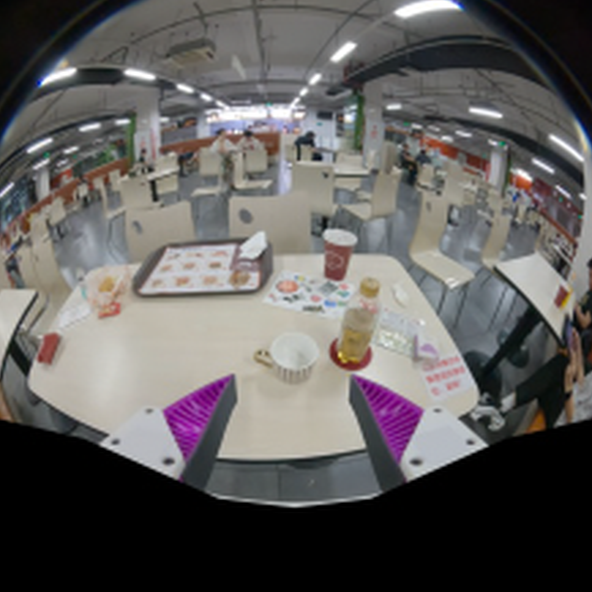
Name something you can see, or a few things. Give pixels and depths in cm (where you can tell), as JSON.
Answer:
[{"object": "pale table", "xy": [154, 356], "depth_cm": 43.3}, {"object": "orange cap", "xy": [369, 287], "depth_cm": 34.4}, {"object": "white cup", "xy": [290, 361]}, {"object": "tray", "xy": [197, 271], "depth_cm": 67.1}, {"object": "tall red-and-white paper cup", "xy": [339, 255], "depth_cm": 60.2}]

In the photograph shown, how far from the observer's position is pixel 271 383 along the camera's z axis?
41.3 cm

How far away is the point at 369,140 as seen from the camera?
540.1 cm

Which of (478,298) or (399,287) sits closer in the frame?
(399,287)

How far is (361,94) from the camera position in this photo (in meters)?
4.621

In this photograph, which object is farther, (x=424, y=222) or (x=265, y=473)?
(x=424, y=222)

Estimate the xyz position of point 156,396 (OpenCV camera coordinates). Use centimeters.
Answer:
(-26.0, 19.1, 36.1)

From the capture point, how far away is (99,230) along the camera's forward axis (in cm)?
297.4

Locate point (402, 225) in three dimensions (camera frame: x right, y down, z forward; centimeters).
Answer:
(157.0, -103.9, 316.1)

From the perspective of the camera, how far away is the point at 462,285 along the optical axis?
4.049ft

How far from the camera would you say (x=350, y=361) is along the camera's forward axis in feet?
1.450

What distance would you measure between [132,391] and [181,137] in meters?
8.116

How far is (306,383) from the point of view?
0.415 metres

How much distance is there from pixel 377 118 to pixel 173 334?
727.1 cm

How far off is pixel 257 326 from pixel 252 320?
0.023 meters

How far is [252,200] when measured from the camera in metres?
0.902

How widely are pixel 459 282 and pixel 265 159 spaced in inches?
139.51

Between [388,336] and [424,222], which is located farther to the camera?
[424,222]
